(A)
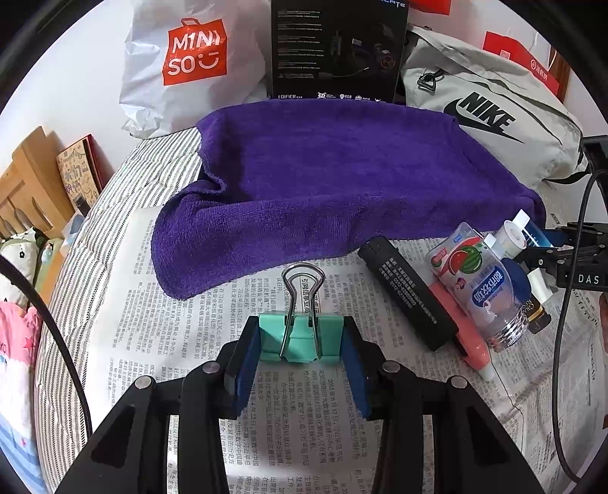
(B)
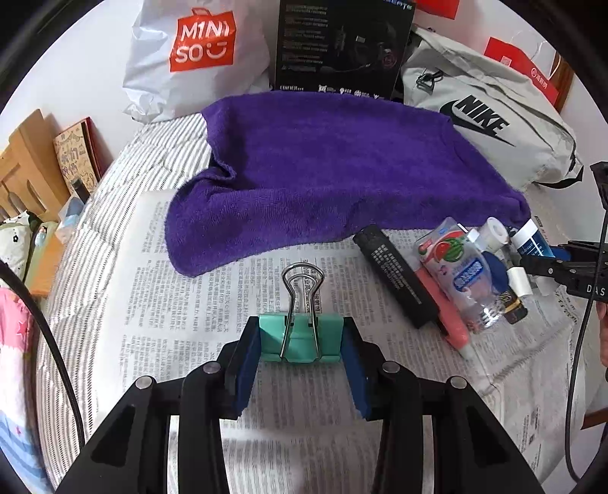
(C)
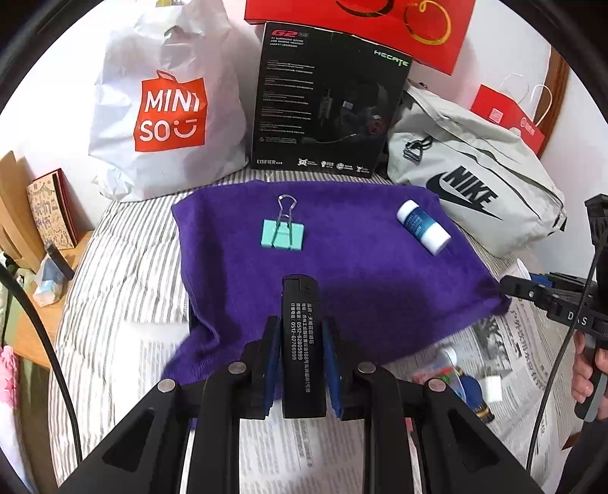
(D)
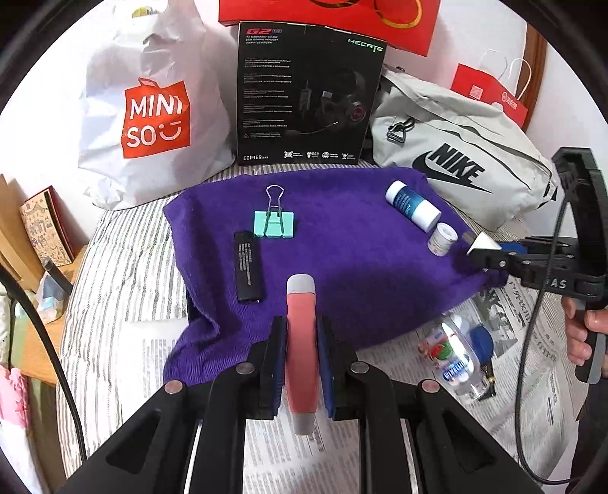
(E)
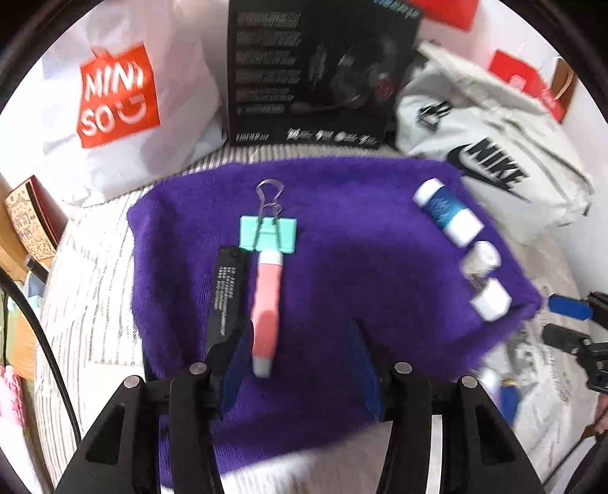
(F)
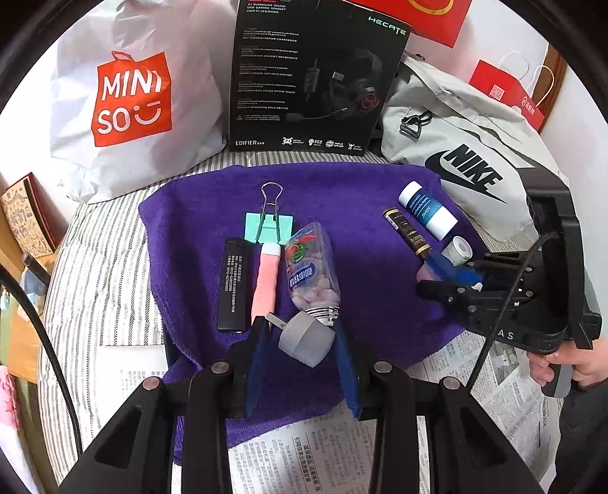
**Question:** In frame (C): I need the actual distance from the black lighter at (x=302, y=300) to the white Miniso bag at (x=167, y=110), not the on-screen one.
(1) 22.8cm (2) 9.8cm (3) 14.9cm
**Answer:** 1

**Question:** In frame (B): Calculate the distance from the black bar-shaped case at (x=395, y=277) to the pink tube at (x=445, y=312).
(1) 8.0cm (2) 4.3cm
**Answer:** 2

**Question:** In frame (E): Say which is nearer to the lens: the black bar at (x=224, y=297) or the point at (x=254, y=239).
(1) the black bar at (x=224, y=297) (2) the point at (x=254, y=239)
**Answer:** 1

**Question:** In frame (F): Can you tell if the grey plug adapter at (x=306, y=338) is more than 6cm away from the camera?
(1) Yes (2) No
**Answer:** 1

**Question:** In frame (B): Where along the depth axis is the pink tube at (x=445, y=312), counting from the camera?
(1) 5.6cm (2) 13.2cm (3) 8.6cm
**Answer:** 2

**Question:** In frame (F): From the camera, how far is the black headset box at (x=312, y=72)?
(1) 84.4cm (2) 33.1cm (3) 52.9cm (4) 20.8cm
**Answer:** 4

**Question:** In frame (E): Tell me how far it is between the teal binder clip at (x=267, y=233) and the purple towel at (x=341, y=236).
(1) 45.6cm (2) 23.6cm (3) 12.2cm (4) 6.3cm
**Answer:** 4

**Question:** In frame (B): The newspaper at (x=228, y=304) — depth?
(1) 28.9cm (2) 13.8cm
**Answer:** 2

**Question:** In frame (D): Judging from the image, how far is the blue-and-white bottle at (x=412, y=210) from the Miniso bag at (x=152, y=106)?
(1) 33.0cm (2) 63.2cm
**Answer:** 1

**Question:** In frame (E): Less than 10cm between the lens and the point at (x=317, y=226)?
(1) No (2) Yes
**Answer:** 1

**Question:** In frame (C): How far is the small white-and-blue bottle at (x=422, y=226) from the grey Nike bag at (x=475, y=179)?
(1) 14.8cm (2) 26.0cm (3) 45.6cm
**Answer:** 1

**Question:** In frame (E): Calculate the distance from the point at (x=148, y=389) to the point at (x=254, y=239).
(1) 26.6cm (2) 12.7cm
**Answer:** 2

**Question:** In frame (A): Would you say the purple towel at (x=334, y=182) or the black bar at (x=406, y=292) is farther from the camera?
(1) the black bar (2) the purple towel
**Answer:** 2

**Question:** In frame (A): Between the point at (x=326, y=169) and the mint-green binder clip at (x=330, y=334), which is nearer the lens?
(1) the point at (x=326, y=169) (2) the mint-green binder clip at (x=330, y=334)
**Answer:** 2

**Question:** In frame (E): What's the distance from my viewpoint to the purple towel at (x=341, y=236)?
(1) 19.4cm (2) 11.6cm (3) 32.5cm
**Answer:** 1

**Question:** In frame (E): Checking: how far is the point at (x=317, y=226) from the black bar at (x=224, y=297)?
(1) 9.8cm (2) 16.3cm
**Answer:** 1

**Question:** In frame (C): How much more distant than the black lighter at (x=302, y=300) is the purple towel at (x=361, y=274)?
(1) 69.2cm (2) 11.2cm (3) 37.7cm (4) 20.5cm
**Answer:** 2

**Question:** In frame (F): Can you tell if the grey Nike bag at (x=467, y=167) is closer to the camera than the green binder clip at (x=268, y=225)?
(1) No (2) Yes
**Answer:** 1

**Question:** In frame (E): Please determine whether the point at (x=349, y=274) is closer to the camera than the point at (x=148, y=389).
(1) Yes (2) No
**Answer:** 2

